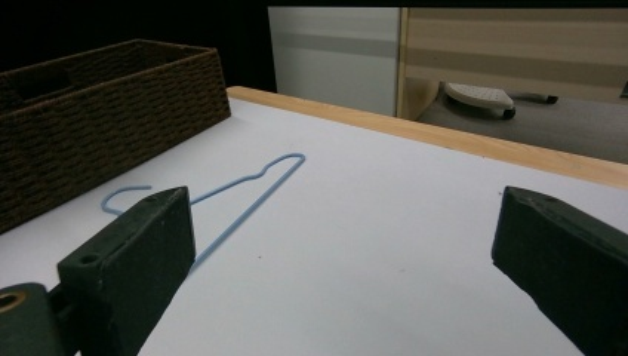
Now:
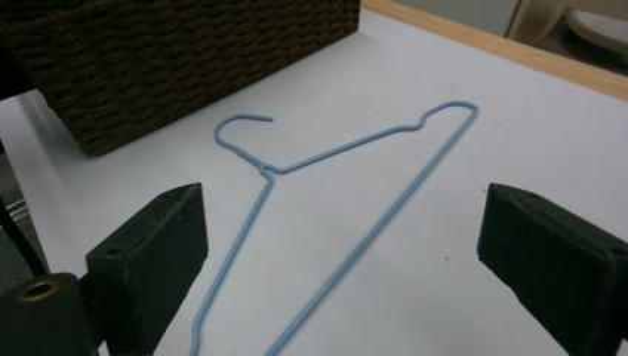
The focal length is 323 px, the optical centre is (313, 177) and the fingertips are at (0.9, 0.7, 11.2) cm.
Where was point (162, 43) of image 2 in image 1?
[51, 142]
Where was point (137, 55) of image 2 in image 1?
[29, 152]
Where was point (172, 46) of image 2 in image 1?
[61, 143]
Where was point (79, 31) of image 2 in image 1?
out of view
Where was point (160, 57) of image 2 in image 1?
[50, 151]
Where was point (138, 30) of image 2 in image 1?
[29, 134]
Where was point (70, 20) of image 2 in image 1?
out of view
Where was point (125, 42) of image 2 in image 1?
[18, 143]
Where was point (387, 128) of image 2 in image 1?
[236, 178]
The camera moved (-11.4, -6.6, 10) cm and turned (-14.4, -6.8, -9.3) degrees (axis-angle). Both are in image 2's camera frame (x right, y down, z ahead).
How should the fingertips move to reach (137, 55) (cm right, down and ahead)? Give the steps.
Same point in image 1: (29, 152)
Lens distortion: small
With the camera's turn undone = (29, 152) rotated by (14.4, 6.8, 9.3) degrees = (88, 31)
Parallax in x = 88 - 137 = -49 px
Pixels from centre = 88 - 313 = -225 px
Depth = (focal length * move right - pixels from centre * move ahead) / parallax = (323 * (-11.4) - (-225) * 10) / (-49) = (-3682.2 - (-2250)) / (-49) = -1432.2 / (-49) = 29.2 cm
Right of the camera: about -16.1 cm
Down from the camera: about -11.1 cm
Offset = (right, down, depth) - fingertips = (-16.1, -11.1, 29.2) - (0.9, 0.7, 11.2) = (-17.0, -11.8, 18.0) cm
Would closing now pinch that exact spot? no
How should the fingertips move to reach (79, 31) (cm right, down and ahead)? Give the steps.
Same point in image 1: out of view, so can't triangulate
Depth by eye: about 25.1 cm
Right of the camera: about -18.4 cm
Down from the camera: about -11.4 cm
Offset = (right, down, depth) - fingertips = (-18.4, -11.4, 25.1) - (0.9, 0.7, 11.2) = (-19.3, -12.1, 13.9) cm
Would closing now pinch that exact spot? no
